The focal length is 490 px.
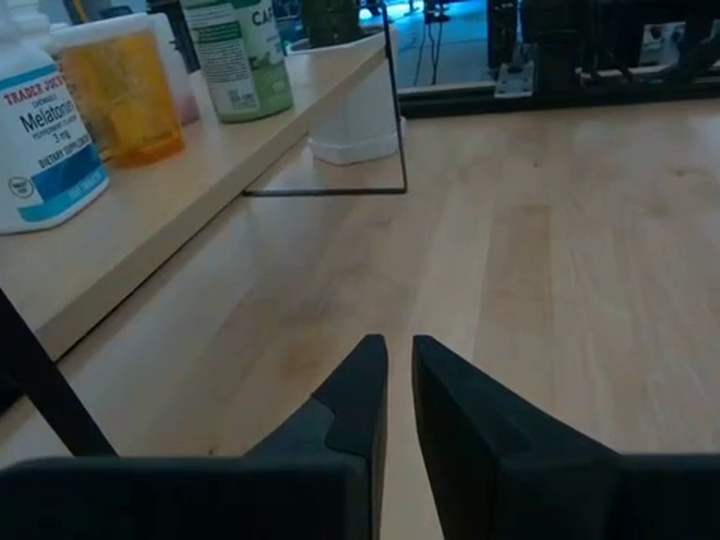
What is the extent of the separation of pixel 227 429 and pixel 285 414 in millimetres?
35

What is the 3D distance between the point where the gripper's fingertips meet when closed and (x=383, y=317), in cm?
24.1

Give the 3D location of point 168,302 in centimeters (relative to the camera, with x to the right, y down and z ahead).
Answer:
(-16.4, 2.8, 41.2)

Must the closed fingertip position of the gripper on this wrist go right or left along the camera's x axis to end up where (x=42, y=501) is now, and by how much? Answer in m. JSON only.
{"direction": "left", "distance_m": 0.032}

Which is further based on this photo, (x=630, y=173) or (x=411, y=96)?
(x=411, y=96)

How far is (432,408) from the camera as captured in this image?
84mm

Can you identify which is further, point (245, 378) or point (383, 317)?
point (383, 317)

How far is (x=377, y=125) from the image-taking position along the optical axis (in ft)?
1.940

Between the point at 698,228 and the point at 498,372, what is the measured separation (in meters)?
0.222

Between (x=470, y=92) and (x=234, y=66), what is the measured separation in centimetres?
52.4

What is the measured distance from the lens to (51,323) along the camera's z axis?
13.9cm

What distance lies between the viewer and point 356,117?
0.581 meters

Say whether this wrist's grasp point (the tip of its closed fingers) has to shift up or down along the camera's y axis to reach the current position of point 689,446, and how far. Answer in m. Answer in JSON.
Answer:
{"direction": "down", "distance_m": 0.065}

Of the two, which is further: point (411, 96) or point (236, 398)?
point (411, 96)

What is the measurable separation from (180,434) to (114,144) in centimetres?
16.8

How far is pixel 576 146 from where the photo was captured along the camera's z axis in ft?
1.778

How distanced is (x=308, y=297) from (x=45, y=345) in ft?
0.831

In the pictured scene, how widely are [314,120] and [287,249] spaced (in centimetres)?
17.2

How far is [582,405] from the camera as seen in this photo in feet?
0.856

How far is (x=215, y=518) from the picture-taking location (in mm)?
36

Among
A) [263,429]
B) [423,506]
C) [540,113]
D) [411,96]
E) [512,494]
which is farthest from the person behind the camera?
[411,96]

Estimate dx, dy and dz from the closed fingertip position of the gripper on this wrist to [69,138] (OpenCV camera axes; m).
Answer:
(-0.129, -0.074, 0.089)

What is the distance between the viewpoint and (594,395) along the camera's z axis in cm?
26.5

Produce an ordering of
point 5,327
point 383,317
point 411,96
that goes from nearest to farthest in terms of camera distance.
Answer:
point 5,327 → point 383,317 → point 411,96

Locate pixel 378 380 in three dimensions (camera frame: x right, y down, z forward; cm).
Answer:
(0.3, 1.9, 8.2)

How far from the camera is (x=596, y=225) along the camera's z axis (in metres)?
0.406

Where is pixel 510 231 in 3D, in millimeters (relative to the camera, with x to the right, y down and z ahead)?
(129, -33, 418)
